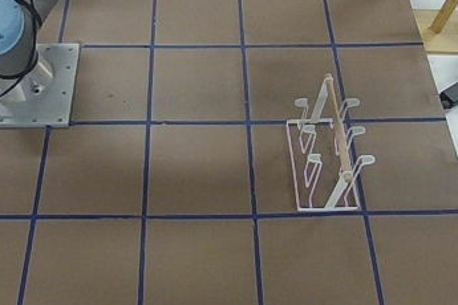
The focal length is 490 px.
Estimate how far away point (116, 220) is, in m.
1.059
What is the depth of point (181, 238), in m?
1.038
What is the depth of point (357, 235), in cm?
103.6
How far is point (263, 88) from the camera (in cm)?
122.8
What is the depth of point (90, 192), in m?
1.090
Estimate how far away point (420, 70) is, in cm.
125.6
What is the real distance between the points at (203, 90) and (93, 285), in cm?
53.4
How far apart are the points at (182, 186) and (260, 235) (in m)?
0.204
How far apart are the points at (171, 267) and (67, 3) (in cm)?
81.8
